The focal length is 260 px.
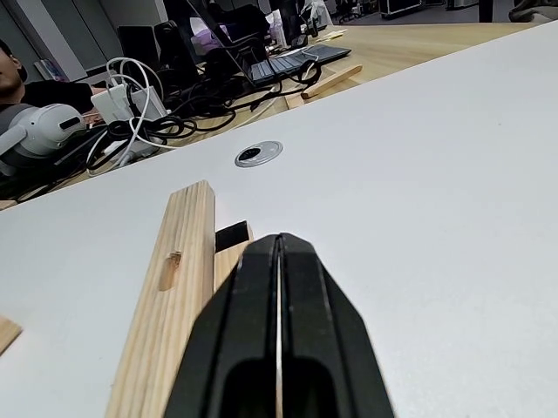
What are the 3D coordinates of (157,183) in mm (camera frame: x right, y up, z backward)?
(-148, 51, -324)

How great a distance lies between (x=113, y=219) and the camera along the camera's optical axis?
0.282 metres

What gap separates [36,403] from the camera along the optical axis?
0.135m

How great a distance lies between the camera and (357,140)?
255 mm

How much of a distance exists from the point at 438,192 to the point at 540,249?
0.060 m

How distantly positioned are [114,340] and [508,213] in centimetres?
22.9

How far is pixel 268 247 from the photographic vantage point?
83mm

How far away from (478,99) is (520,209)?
0.162m

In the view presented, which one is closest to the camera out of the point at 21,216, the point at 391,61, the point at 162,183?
the point at 162,183

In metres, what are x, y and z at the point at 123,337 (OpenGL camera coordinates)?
(-0.089, -0.065, -0.153)

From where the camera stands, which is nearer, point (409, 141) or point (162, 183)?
point (409, 141)

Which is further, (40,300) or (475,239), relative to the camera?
(40,300)

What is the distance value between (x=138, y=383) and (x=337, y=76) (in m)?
0.507

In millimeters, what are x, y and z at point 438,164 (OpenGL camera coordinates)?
(115, 44, -191)

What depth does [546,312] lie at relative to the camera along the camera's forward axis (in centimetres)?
10.1

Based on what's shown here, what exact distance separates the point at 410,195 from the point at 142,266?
19.9 cm

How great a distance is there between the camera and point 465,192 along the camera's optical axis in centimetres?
16.2

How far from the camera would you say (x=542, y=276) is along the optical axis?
0.111m

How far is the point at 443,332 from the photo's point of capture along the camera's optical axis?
107mm

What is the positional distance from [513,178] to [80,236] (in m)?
0.365

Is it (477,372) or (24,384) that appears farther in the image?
(24,384)

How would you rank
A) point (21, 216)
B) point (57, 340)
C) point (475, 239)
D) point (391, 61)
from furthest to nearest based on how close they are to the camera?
point (391, 61) → point (21, 216) → point (57, 340) → point (475, 239)

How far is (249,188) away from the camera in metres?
0.247
